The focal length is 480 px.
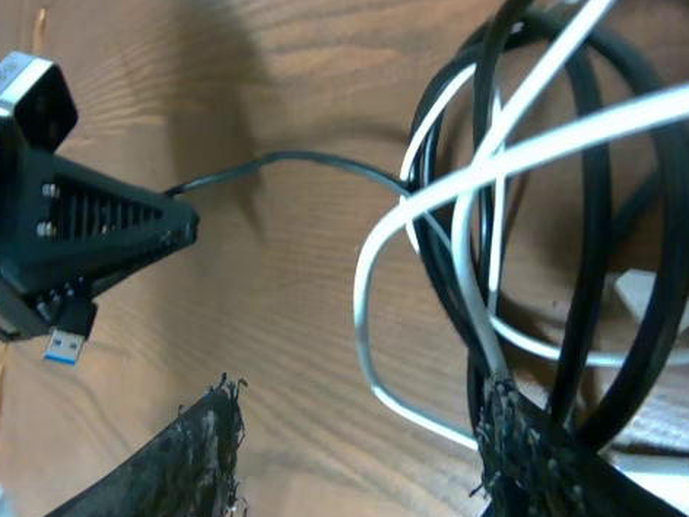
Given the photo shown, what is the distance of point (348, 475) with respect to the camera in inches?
8.00

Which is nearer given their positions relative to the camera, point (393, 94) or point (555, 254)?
point (555, 254)

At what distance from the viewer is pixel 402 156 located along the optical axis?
19.5 cm

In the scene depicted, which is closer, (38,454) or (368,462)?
(368,462)

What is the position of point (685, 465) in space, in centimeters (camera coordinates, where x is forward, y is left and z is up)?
(12.1, -8.9, -5.4)

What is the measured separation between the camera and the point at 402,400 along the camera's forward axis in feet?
0.608

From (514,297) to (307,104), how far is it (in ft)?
0.477

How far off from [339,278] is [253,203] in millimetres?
83

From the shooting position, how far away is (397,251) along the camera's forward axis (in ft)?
0.633

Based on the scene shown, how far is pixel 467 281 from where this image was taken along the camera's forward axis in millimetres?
141

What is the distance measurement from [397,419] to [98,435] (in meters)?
0.334

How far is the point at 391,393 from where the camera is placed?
0.188 metres

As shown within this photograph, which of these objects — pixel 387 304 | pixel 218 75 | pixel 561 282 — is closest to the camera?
pixel 561 282

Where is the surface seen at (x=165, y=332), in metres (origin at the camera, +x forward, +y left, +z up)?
(0.333, 0.125, -0.052)

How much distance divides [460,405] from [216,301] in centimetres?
17.1

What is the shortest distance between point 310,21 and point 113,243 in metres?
0.148

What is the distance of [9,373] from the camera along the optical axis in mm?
658

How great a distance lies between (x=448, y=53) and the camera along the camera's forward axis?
182mm

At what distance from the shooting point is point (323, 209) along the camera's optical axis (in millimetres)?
226

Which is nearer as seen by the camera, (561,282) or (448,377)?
(561,282)

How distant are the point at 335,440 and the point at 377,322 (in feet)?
0.192

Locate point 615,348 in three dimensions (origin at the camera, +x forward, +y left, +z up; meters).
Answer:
(0.134, -0.078, -0.026)

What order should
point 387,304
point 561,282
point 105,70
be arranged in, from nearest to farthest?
point 561,282, point 387,304, point 105,70
